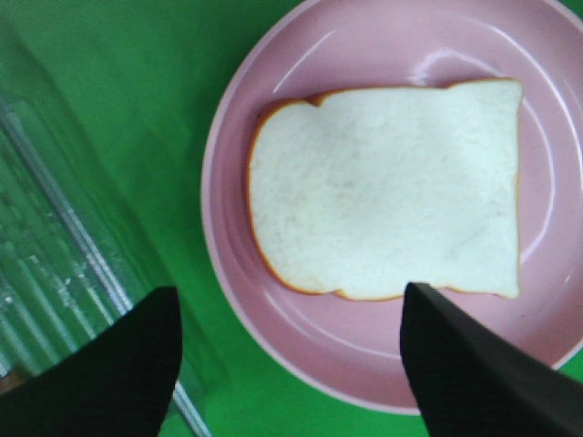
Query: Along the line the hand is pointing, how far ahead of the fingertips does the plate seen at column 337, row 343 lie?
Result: 8.3 cm
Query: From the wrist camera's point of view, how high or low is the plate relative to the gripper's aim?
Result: Down by 7.6 cm
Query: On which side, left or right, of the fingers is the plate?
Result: Right
